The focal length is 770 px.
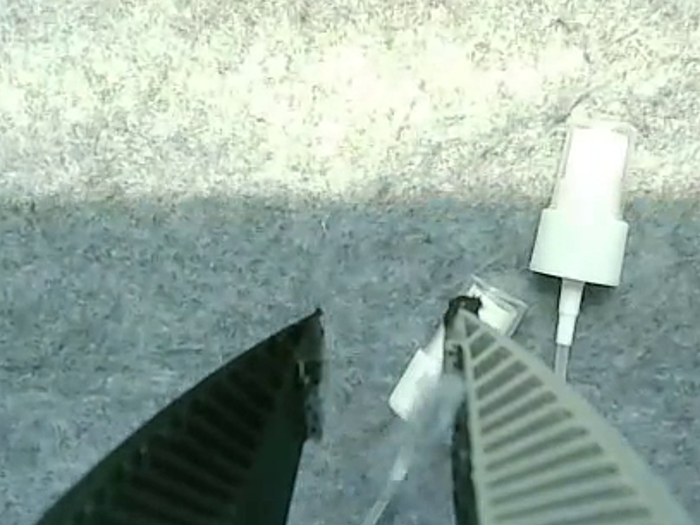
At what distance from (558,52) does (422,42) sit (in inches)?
1.44

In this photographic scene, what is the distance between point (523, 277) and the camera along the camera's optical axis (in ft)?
0.70

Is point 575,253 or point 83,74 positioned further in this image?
point 83,74

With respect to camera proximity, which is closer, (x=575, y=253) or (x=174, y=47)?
(x=575, y=253)

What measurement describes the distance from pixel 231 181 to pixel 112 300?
1.97 inches

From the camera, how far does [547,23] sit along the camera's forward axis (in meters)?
0.21

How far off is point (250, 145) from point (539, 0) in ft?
0.29

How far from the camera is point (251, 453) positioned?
4.14 inches

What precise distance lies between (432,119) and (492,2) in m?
0.04

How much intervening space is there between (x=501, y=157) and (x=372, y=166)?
36 mm

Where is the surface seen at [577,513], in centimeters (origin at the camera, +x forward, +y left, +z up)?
(8.8, -2.5, -2.8)

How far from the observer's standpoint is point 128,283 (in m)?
0.23

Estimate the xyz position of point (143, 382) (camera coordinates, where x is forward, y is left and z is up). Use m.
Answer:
(0.230, 0.061, -0.035)

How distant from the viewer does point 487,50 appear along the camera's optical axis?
0.21m

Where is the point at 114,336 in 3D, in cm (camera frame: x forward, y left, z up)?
(23.0, 6.9, -2.2)

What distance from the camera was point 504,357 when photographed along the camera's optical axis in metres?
0.12

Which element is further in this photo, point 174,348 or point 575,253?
point 174,348

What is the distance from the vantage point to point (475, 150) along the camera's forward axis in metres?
0.21

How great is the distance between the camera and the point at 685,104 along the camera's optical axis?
20.5cm

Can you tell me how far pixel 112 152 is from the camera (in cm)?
22.5

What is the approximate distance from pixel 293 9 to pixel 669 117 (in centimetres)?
10.6
